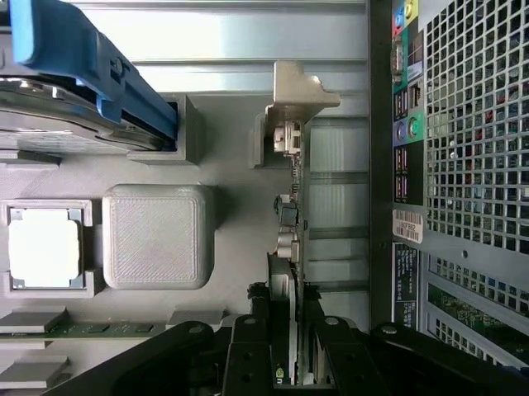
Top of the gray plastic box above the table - 0.142 m
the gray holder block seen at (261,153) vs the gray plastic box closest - the gray plastic box
